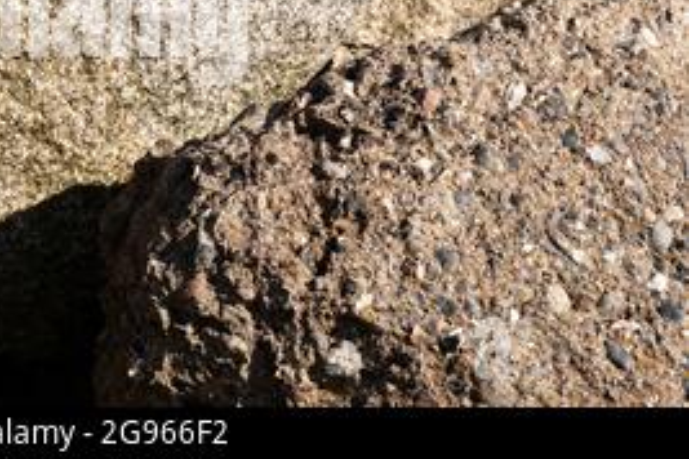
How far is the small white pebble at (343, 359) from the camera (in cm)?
280.3
